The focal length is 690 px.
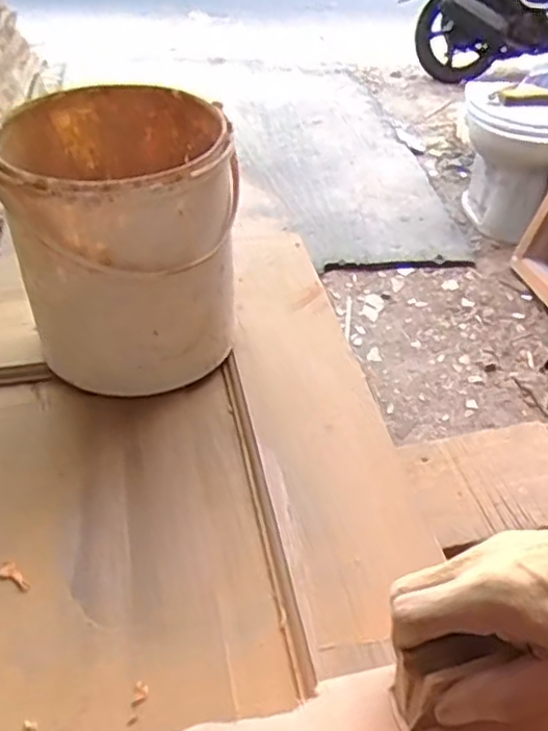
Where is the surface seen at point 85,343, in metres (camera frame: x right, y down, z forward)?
(-0.142, -0.017, 0.520)

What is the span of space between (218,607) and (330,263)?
1.965 meters

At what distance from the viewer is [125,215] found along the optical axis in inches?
18.08

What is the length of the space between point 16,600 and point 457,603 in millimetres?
274

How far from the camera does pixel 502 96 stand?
2423 millimetres

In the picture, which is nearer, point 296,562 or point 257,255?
point 296,562

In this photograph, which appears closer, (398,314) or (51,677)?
(51,677)

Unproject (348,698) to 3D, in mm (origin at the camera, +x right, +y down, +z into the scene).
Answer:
(40, 178, 362)

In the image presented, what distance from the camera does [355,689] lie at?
368 millimetres

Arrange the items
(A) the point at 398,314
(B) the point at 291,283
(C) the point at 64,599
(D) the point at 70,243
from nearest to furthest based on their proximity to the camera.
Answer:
(C) the point at 64,599, (D) the point at 70,243, (B) the point at 291,283, (A) the point at 398,314

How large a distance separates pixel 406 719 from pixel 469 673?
47mm

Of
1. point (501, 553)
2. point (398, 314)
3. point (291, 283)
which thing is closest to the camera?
point (501, 553)

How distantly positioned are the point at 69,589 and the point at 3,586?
0.043 metres

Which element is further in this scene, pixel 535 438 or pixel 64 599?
pixel 535 438

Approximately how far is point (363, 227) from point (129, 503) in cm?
212.9

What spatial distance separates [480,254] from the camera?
235.5 cm

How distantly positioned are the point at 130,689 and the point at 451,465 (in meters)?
0.302

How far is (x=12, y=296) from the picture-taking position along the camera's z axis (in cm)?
66.0

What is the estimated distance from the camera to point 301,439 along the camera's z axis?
0.532 metres

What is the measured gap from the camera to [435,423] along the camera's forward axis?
1.689 meters

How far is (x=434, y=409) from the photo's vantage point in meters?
1.738

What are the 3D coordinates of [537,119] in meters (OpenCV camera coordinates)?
(0.875, -0.817, 2.324)

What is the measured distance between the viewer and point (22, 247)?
49.2 centimetres
